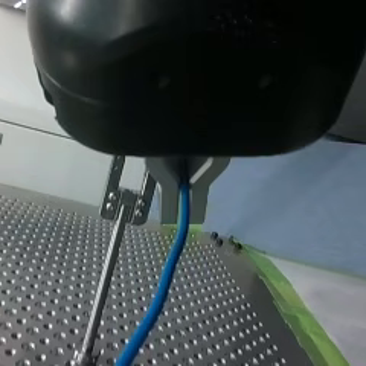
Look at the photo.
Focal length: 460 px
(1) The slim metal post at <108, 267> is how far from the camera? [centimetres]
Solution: 30.7 cm
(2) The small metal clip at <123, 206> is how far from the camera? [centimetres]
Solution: 29.8 cm
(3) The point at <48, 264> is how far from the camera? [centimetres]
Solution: 45.2 cm
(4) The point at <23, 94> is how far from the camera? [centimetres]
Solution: 130.2 cm
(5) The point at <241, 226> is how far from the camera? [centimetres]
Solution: 91.9 cm
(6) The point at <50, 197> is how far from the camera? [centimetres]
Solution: 67.2 cm
